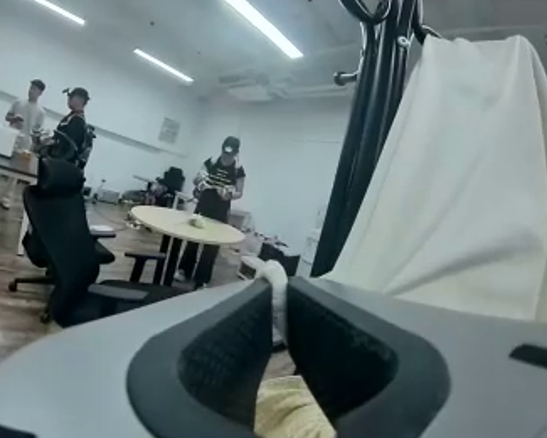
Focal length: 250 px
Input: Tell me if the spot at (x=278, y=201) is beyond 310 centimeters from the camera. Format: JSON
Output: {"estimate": true}
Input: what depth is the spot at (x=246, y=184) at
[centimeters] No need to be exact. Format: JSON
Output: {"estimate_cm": 458}
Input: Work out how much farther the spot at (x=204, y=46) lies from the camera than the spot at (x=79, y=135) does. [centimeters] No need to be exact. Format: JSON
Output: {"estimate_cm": 156}
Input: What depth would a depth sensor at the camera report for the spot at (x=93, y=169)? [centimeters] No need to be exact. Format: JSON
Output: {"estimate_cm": 458}
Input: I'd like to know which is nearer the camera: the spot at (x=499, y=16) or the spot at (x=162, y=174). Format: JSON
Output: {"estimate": "spot at (x=499, y=16)"}
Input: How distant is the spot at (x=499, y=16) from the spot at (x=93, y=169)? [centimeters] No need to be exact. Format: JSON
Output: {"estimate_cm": 716}
